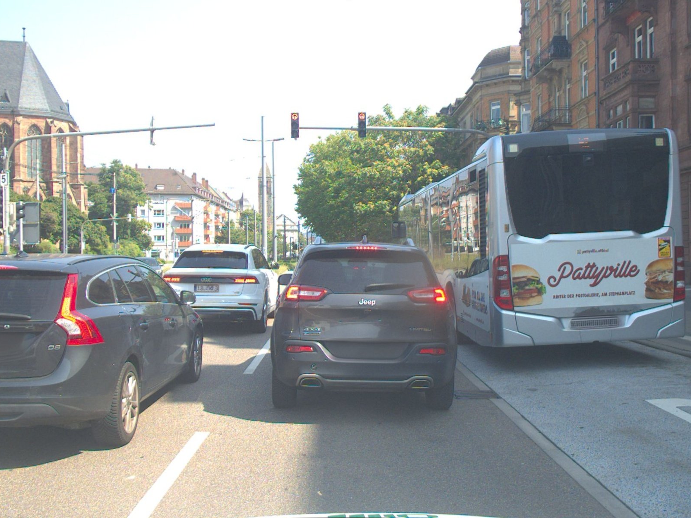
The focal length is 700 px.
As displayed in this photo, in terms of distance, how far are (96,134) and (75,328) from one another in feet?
65.2

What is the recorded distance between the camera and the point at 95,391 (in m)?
4.93

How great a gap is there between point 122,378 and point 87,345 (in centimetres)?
35

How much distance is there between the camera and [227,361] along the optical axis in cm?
986

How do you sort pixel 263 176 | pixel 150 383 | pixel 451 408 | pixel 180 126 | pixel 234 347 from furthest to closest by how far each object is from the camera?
pixel 263 176 → pixel 180 126 → pixel 234 347 → pixel 451 408 → pixel 150 383

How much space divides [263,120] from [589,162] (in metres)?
37.8

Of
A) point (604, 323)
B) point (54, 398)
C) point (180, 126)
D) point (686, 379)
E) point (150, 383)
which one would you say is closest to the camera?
point (54, 398)

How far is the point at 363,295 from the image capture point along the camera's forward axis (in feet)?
20.8

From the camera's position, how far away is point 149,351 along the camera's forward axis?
5322 millimetres

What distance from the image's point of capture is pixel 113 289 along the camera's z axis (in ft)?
18.6

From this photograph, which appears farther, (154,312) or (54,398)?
(154,312)

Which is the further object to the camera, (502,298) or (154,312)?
(502,298)

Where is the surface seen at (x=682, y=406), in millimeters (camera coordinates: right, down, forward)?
(3265, 1368, 6771)

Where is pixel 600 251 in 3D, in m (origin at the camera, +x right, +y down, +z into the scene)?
(3.22, -0.09, 8.82)

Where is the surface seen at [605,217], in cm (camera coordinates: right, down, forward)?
(329, -50, 881)

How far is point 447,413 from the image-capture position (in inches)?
262

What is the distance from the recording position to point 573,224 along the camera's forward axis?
871cm

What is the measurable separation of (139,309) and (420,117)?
63.2m

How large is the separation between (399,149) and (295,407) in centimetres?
5916

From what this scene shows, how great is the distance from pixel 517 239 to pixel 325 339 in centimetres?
348

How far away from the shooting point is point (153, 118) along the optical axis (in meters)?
23.4

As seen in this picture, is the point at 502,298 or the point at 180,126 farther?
the point at 180,126

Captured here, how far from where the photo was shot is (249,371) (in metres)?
9.14
